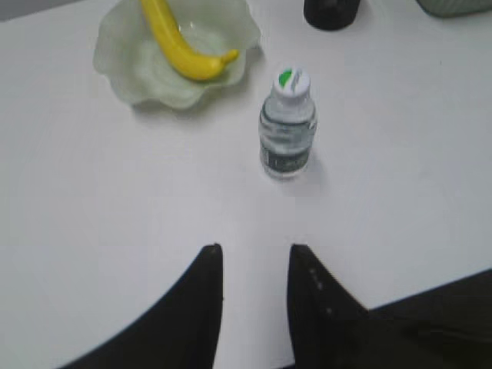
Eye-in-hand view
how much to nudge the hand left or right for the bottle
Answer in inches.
1.4 in right.
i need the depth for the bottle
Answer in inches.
14.1 in.
